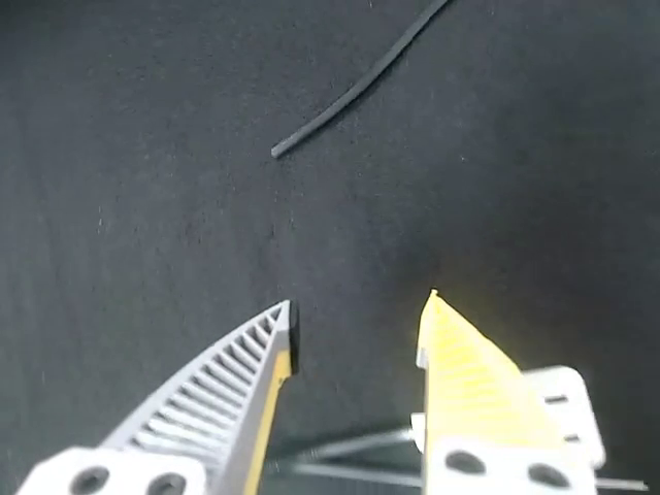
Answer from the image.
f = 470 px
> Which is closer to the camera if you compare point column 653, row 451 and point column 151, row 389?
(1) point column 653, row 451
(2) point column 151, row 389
1
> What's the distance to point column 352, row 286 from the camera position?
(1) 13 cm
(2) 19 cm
2
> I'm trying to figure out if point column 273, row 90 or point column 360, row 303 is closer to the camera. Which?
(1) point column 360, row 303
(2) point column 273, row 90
1
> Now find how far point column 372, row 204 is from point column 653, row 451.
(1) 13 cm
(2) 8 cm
1
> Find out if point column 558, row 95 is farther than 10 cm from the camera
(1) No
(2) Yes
2
